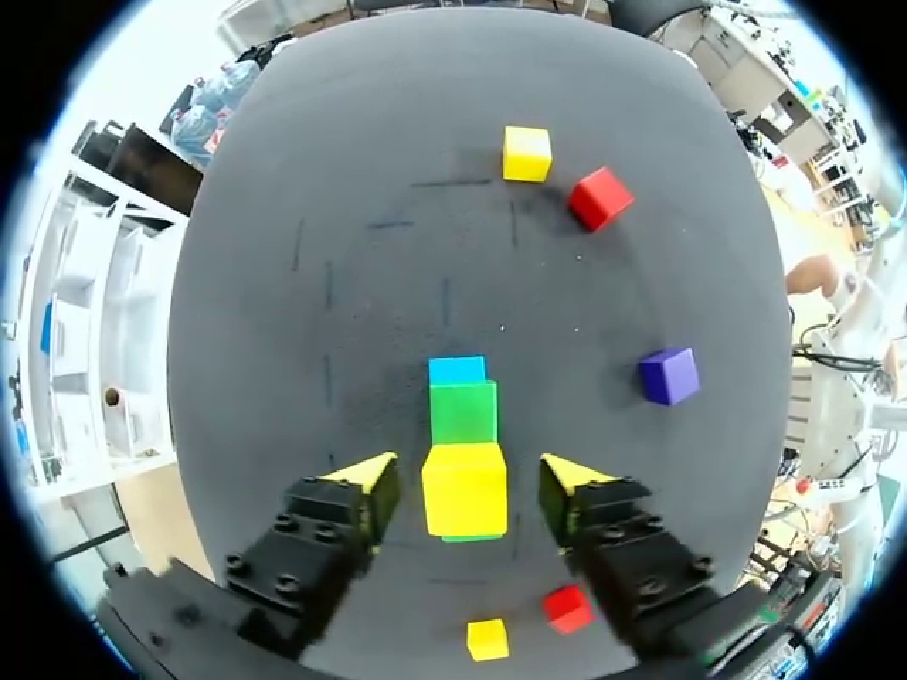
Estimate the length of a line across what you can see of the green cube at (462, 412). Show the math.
Actual size ≈ 2.9 cm
Endpoints: (431, 413), (497, 411)
Size in pixels = √((497 - 431)² + (413 - 411)²) = 66 px
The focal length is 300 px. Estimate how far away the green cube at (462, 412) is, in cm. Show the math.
Depth = focal length · actual size / size in pixels = 300 · 2.9 / 66 = 13.2 cm
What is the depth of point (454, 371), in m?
0.158
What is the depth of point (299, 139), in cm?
20.2
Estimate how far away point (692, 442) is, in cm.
18.2
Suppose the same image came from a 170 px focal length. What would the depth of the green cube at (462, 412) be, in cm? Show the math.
Depth = focal length · actual size / size in pixels = 170 · 2.9 / 66 = 7.5 cm
